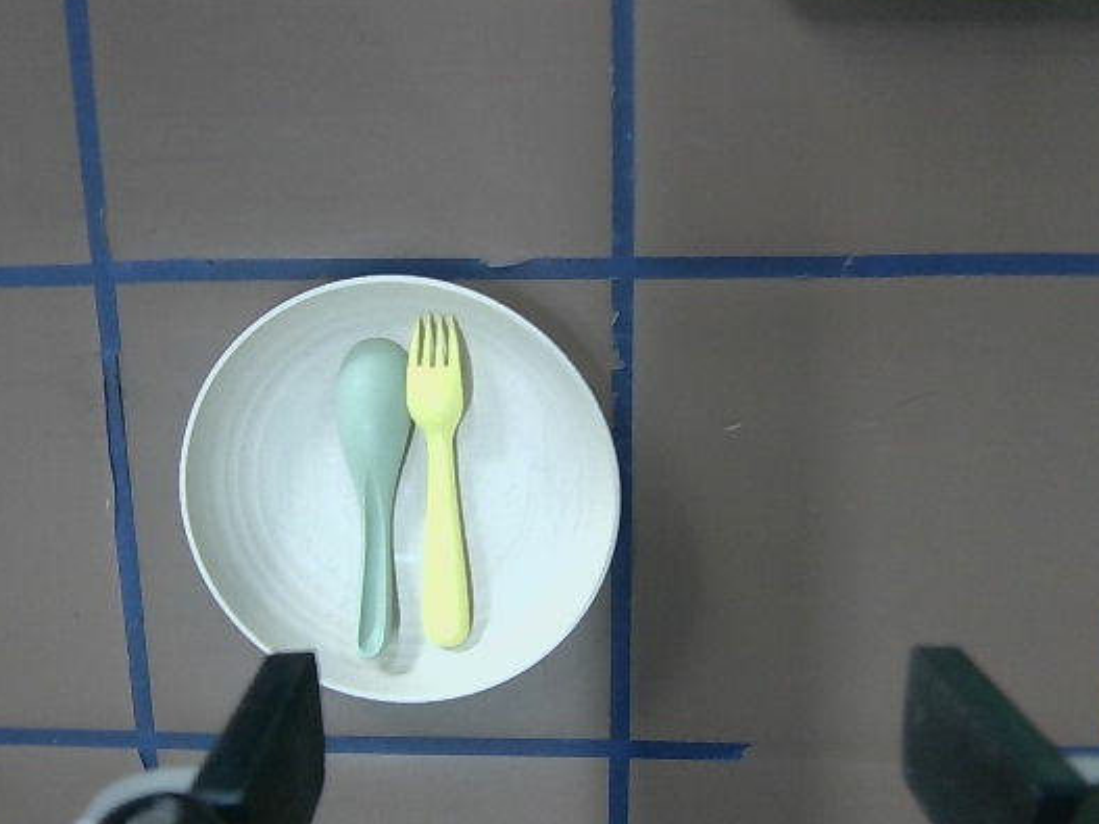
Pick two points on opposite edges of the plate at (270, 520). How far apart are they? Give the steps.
Actual size ≈ 19.8 cm
Edge pixels: (205, 380), (594, 594)
Size in the image = √((594 − 205)² + (594 − 380)²) = 444 px
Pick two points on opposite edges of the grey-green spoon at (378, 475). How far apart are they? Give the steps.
Actual size ≈ 13.1 cm
Edge pixels: (367, 341), (391, 615)
Size in the image = √((391 − 367)² + (615 − 341)²) = 275 px
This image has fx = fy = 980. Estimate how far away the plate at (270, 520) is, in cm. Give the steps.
Depth = focal length × actual size ÷ size in the image = 980 × 19.8 ÷ 444 = 43.7 cm
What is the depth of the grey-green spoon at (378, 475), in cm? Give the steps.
Depth = focal length × actual size ÷ size in the image = 980 × 13.1 ÷ 275 = 46.7 cm
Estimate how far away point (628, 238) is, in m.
0.436
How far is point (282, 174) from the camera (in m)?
0.437
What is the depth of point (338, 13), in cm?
42.2
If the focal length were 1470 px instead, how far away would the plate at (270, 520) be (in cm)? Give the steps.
Depth = focal length × actual size ÷ size in the image = 1470 × 19.8 ÷ 444 = 65.6 cm
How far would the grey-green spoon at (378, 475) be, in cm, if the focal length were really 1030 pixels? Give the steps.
Depth = focal length × actual size ÷ size in the image = 1030 × 13.1 ÷ 275 = 49.1 cm
